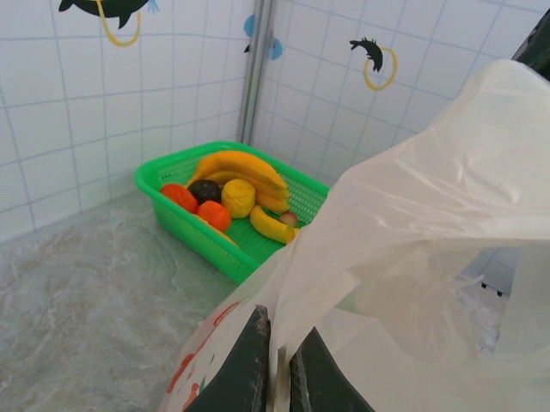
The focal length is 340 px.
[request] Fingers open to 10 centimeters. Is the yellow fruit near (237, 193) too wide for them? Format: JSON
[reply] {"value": false}
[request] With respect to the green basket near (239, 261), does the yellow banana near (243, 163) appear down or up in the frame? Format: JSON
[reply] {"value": "up"}
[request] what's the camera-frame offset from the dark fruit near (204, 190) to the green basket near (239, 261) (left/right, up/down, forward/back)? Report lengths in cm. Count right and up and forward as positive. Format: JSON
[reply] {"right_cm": 8.1, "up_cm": -10.1, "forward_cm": -17.5}
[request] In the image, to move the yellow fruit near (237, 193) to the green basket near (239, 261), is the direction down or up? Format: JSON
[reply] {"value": "down"}
